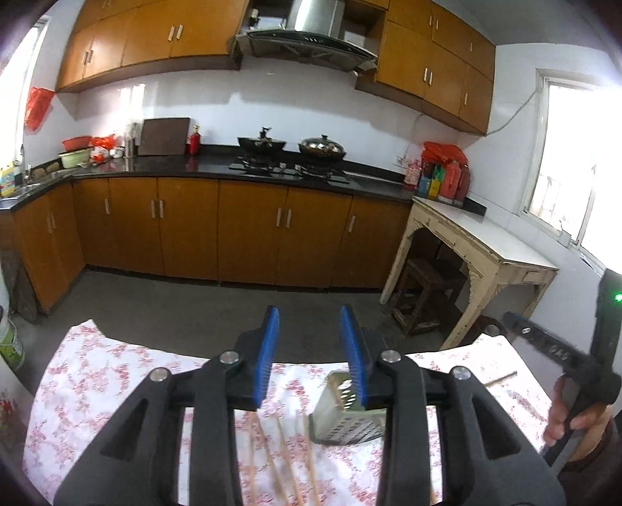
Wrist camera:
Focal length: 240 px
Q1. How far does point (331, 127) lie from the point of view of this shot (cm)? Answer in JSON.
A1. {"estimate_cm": 165.3}

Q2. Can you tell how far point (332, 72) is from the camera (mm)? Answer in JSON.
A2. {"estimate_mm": 1437}

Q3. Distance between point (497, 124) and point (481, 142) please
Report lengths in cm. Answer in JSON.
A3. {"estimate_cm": 24.6}

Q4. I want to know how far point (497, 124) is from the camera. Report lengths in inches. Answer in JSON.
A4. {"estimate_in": 51.5}

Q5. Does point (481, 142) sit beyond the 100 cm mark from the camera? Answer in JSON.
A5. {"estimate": true}

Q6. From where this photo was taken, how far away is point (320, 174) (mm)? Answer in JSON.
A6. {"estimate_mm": 1456}

